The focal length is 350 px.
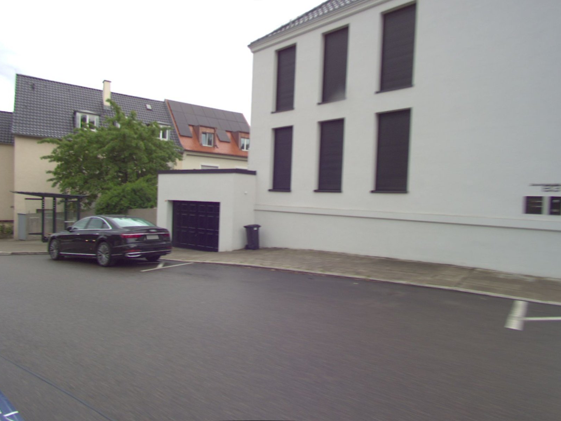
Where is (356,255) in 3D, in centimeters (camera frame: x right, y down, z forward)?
(229, 134, 1080)

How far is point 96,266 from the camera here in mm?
9965

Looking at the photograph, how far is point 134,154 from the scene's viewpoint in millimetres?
18695

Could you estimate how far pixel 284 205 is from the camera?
1287 centimetres

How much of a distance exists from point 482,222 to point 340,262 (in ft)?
11.6

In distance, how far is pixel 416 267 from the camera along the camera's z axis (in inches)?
351

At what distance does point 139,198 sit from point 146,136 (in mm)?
4526

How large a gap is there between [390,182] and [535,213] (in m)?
3.47

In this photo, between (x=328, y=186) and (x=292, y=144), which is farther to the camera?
(x=292, y=144)

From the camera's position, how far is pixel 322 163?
39.6ft

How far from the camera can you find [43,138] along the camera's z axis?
22.3 m

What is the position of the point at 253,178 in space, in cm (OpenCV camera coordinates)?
(-106, -122, 1371)

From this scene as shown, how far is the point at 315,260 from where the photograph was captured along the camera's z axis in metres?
9.99

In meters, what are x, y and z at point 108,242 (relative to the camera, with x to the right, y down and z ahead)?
(-4.92, 0.91, 9.75)

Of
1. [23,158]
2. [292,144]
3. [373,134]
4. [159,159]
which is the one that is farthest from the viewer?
[23,158]

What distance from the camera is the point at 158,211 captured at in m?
15.1

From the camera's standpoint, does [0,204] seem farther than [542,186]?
Yes

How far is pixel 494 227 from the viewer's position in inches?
341

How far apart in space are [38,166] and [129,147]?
362 inches

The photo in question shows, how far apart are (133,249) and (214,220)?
468cm

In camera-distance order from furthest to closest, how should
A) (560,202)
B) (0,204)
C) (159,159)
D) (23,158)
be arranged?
(0,204)
(23,158)
(159,159)
(560,202)

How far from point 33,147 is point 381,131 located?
2283 cm

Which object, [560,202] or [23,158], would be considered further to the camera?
[23,158]
